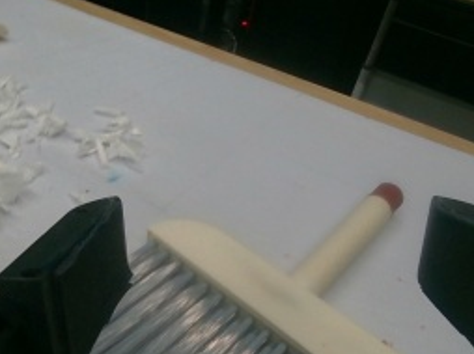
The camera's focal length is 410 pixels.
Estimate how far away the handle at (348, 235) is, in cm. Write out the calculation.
Physical span: about 2.1 cm
Edge pixels: (339, 226), (362, 248)
Span in pixels = sqrt((362 - 339)^2 + (248 - 226)^2) = 32 px
Distance = focal length * physical span / span in pixels = 410 * 2.1 / 32 = 26.9 cm
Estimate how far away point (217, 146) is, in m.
0.343
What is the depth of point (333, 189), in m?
0.328
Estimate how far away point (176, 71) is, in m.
0.449
